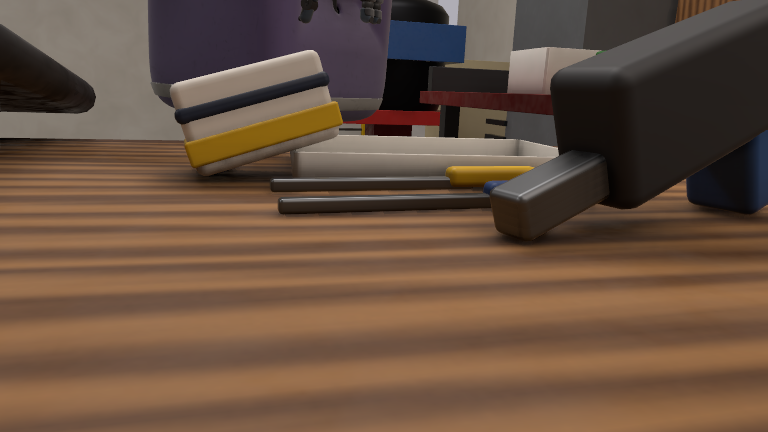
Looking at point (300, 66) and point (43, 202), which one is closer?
point (43, 202)

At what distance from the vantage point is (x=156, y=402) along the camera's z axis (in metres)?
0.145

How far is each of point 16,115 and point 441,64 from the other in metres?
4.796

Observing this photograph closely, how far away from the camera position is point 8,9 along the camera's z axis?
5.437 metres

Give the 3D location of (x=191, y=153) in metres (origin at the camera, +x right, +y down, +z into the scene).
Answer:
(-0.159, -0.051, 0.452)

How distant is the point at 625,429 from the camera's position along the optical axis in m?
0.142

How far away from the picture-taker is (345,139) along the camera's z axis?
26.88 inches

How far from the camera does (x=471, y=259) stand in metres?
0.283

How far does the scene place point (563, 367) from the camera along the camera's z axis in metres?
0.173

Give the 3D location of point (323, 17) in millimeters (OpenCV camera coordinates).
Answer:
(-114, -373, 1031)

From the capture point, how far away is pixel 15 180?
1.469ft

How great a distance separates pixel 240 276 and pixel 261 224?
97mm

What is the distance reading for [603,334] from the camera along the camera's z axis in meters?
0.199

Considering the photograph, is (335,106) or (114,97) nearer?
(335,106)

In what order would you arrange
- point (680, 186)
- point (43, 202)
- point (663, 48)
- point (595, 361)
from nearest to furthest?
point (595, 361)
point (663, 48)
point (43, 202)
point (680, 186)

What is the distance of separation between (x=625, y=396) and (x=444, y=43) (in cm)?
309.6

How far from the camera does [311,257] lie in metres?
0.275

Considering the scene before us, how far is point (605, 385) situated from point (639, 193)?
200mm

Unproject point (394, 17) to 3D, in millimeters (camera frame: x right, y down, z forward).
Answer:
(57, -1076, 2977)

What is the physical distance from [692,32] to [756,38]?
50 mm

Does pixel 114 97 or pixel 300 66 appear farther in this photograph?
pixel 114 97

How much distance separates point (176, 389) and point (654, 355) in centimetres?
15.1

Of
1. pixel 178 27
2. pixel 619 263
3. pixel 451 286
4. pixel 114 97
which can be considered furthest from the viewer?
pixel 114 97
